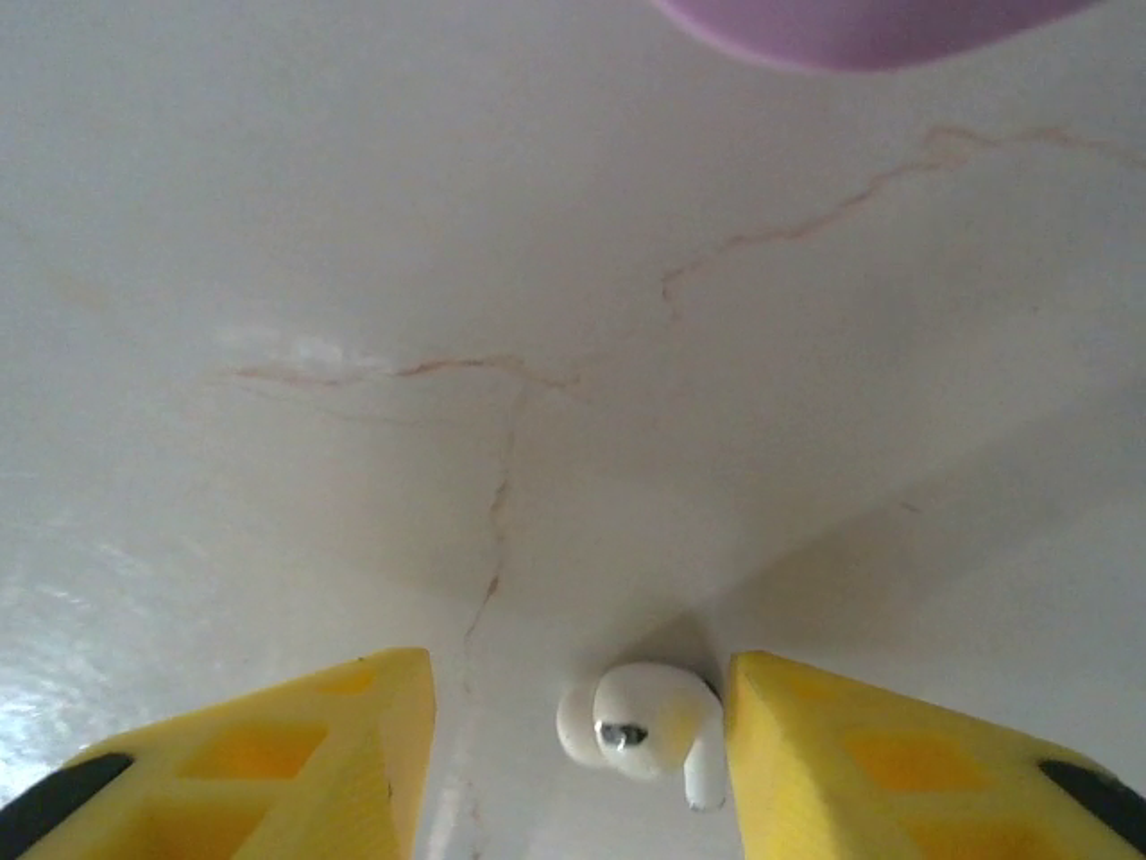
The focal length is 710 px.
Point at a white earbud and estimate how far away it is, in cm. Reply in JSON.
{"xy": [647, 721], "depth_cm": 9.9}
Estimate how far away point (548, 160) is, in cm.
7.0
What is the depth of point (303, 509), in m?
0.098
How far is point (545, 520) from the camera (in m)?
0.093
